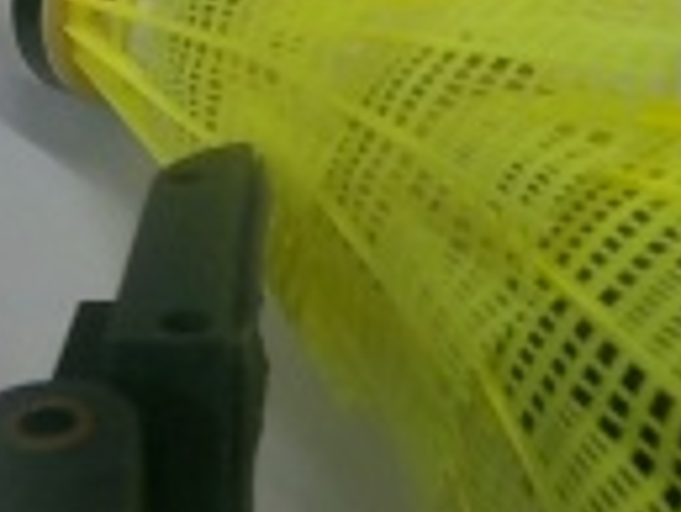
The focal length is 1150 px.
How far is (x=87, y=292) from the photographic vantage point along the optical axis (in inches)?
5.63

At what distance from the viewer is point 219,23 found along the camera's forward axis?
0.398 ft

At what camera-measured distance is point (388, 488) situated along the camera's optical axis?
0.13 meters

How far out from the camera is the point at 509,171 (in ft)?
0.30

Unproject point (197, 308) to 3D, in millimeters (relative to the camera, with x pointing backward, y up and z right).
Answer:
(-77, -3, -10)

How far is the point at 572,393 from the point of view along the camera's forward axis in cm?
7.8

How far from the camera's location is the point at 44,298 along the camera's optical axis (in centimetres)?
14.3

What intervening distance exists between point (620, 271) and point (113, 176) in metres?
0.09

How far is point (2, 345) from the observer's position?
0.14 m

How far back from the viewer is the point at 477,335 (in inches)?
3.32

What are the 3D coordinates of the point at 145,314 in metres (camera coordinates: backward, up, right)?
(-0.076, -0.004, -0.013)

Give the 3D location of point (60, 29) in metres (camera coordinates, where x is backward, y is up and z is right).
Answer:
(-0.138, 0.028, -0.034)

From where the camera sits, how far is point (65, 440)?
0.219 ft
